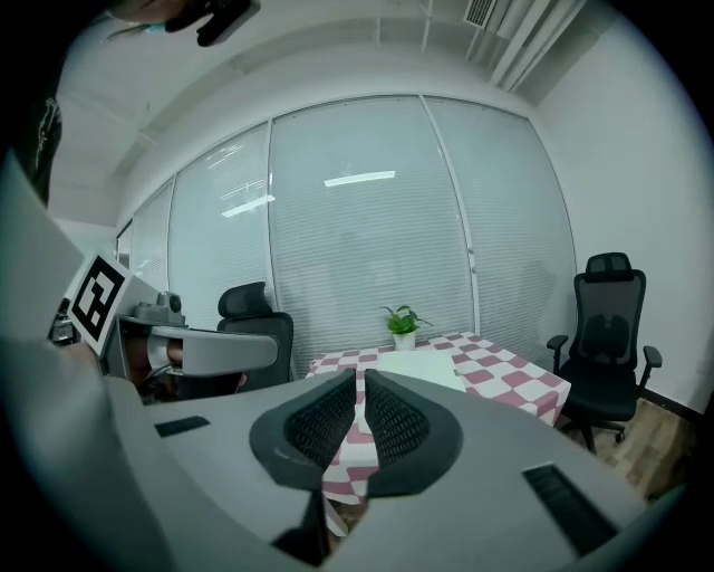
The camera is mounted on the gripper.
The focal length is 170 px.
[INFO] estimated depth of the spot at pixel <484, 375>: 42.4 cm
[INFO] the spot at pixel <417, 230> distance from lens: 85.5 cm
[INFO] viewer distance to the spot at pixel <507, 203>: 79.8 cm
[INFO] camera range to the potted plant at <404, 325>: 72.9 cm
